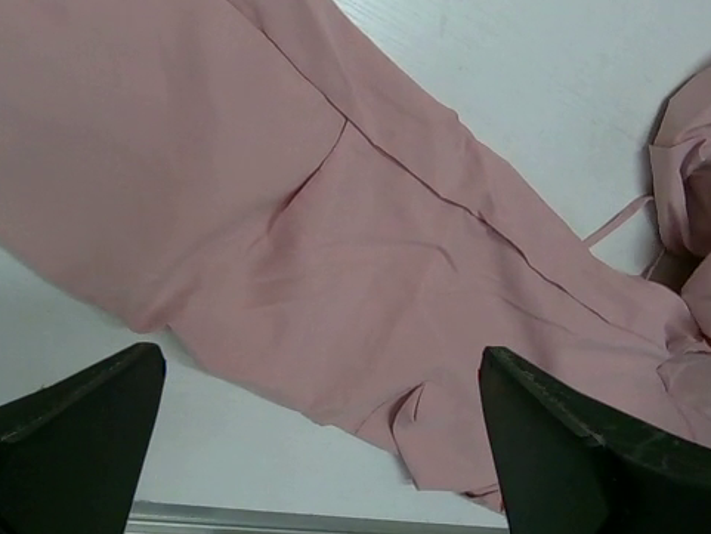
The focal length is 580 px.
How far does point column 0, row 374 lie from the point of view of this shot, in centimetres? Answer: 34.0 centimetres.
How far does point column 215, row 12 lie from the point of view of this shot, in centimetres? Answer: 33.4 centimetres.
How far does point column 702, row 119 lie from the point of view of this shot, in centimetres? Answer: 49.4 centimetres.
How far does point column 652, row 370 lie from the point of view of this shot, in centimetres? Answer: 56.5 centimetres.
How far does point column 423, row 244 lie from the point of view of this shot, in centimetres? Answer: 43.6 centimetres.
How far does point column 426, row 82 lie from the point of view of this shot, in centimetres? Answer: 40.3 centimetres.
